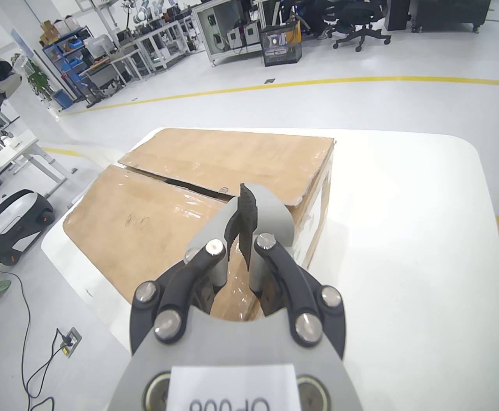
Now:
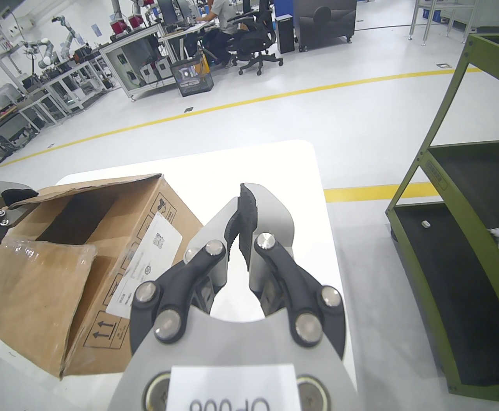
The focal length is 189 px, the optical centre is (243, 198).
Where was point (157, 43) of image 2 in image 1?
[249, 5]
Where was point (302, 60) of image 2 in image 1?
[414, 42]
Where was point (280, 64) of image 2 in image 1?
[386, 42]
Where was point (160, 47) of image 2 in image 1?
[251, 11]
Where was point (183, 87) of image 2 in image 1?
[267, 56]
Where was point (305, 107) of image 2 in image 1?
[410, 97]
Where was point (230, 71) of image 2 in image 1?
[323, 44]
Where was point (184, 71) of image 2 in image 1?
[273, 38]
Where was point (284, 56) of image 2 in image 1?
[392, 34]
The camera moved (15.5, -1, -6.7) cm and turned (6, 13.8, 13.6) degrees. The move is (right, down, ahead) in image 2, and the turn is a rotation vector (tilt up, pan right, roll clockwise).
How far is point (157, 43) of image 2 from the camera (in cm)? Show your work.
Same point in image 1: (249, 5)
Lens distortion: too large to triangulate
Estimated depth: about 294.9 cm
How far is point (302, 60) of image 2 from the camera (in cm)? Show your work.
Same point in image 1: (414, 42)
Lens distortion: too large to triangulate
Estimated depth: about 248.8 cm
